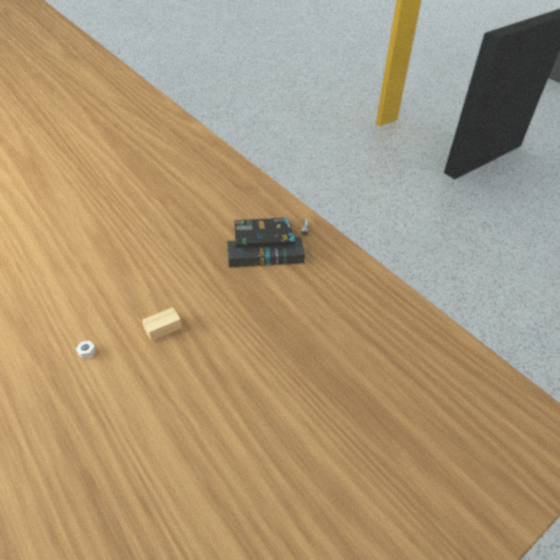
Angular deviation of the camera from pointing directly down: 45°
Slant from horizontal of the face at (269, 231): 16°
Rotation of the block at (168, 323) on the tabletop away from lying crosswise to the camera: 32°
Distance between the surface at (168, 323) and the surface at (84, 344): 9.2 cm
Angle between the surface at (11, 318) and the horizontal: 0°
